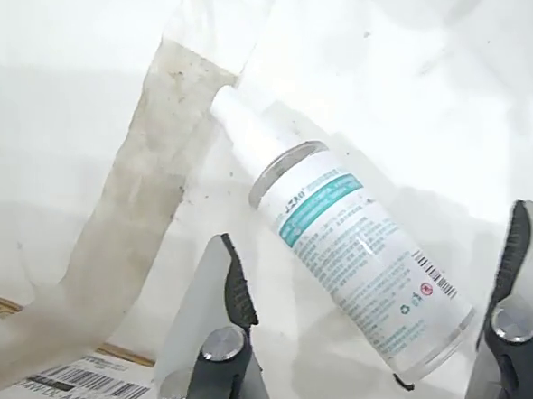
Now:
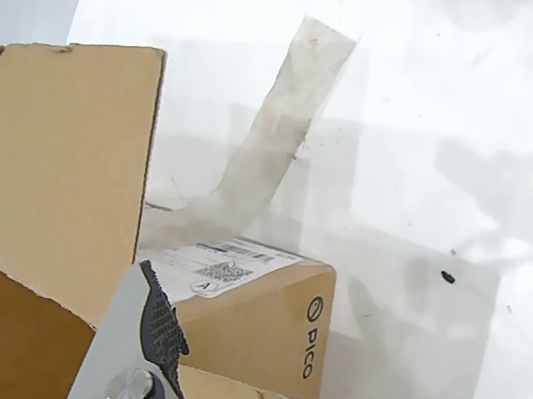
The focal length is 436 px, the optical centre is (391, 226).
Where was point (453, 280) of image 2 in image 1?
[409, 386]
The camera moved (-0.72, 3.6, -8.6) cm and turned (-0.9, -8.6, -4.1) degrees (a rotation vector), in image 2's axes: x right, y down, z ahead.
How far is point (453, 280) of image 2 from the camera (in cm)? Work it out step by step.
Same point in image 1: (409, 386)
Lens distortion: small
Without the rotation = (409, 386) rotated by (0.9, 8.6, 4.1) degrees = (464, 384)
Shift in y = 384 - 280 = 104 px
Pixels from centre = 384 - 226 = 158 px
Depth = (focal length * move down - pixels from centre * move ahead) / shift = (436 * 3.6 - 158 * (-8.6)) / 104 = (1569.6 - (-1358.8)) / 104 = 2928.4 / 104 = 28.2 cm
